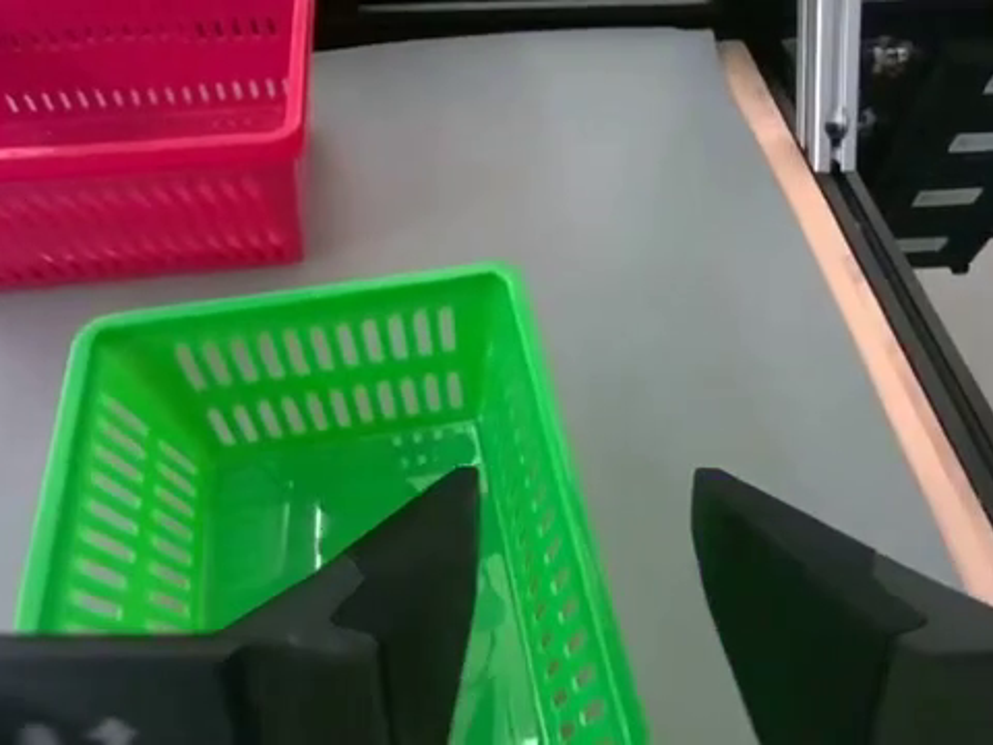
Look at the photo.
Q1. If you pull the red basket at 81,125 toward the centre of the photo, on which side of it are you, left or right?
A1. right

Q2. Dragging the green basket at 269,412 to the left in the image: toward the centre or away from the centre?
A2. away from the centre

Q3. If the green basket at 269,412 were knocked straight sideways toward the farther of the photo's left and right edges, which edge would it head for, right or left?
A3. right

